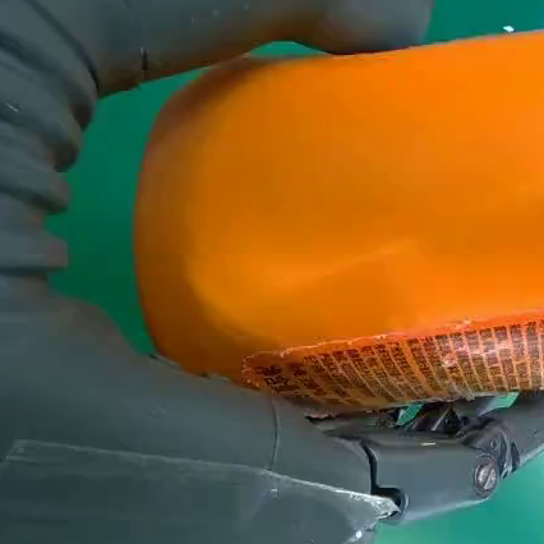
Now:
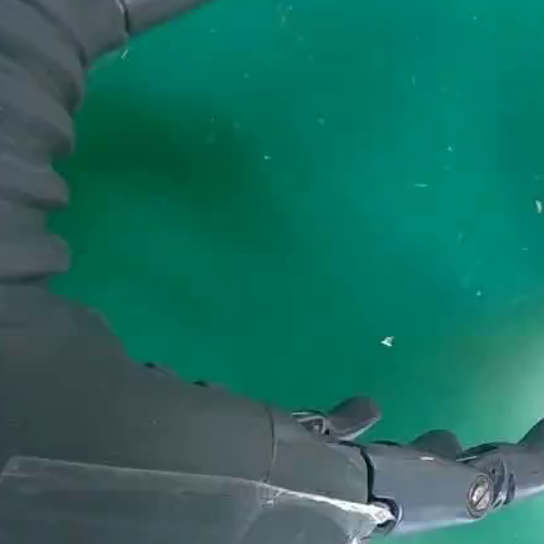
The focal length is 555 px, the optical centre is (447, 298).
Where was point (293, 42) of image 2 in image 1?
out of view
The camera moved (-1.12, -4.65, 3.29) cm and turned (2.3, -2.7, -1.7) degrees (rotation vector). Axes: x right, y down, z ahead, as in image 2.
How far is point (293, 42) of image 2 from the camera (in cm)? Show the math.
In image 1: out of view, so can't triangulate
Estimated depth ≈ 15.9 cm
